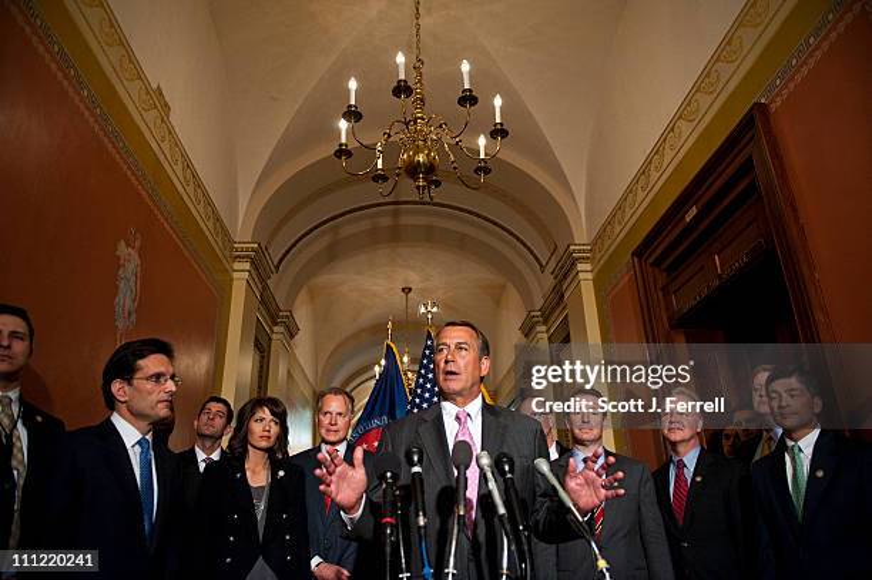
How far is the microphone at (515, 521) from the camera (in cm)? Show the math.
Edges: (502, 452), (530, 579)
True size across the view ≈ 30.4 cm
Size in pixels = √((530 - 502)² + (579 - 452)²) = 130 px
Focal length ≈ 610 px
Depth = focal length × true size / size in pixels = 610 × 30.4 / 130 = 142.6 cm
